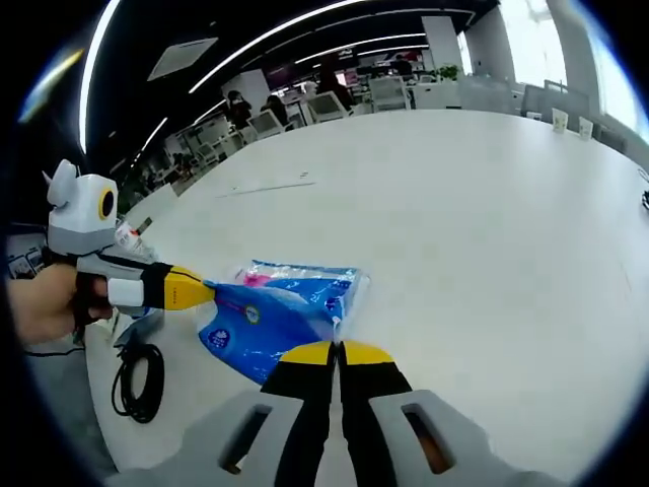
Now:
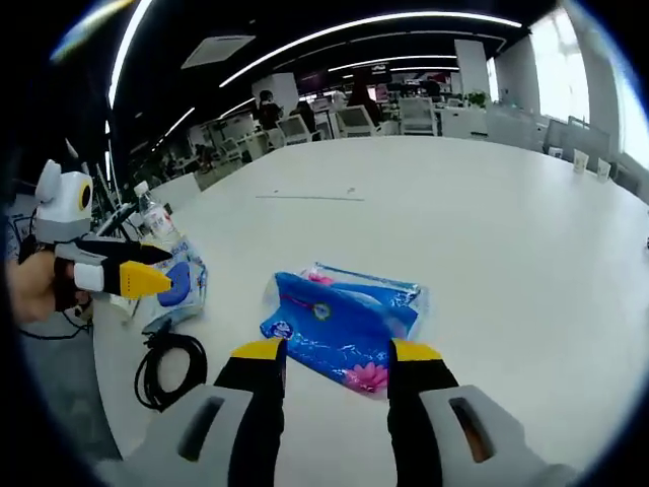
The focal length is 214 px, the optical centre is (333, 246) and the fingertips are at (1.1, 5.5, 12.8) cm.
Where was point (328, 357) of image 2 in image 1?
[260, 363]
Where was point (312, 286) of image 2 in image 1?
[243, 290]
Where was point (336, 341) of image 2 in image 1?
[266, 345]
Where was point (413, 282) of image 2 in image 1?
[349, 267]
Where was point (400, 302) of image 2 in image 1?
[326, 296]
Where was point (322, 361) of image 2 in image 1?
[255, 368]
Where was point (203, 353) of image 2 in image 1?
[161, 360]
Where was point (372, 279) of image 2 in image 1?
[309, 269]
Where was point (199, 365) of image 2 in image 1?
[157, 372]
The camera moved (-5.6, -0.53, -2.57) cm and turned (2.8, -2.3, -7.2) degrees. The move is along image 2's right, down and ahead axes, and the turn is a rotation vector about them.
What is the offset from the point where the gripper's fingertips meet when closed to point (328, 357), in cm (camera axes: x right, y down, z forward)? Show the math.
In image 1: (260, 363)
Lens distortion: too large to triangulate
Depth by eye ~ 15.5 cm
Right of the camera ~ -0.4 cm
Down from the camera ~ 8.9 cm
Offset = (right, down, depth) - fingertips = (-0.4, 8.9, 15.5) - (1.1, 5.5, 12.8) = (-1.5, 3.4, 2.7) cm
Between the fingers? no
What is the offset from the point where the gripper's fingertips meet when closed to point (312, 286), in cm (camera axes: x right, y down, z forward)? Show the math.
In image 1: (243, 290)
Lens distortion: too large to triangulate
Depth by eye ~ 18.0 cm
Right of the camera = (x - centre x) * depth / focal length = (312 - 333) * 18.0 / 214 = -1.8 cm
Down from the camera = (y - centre y) * depth / focal length = (286 - 246) * 18.0 / 214 = 3.4 cm
Offset = (right, down, depth) - fingertips = (-1.8, 3.4, 18.0) - (1.1, 5.5, 12.8) = (-2.9, -2.1, 5.2) cm
Between the fingers? no
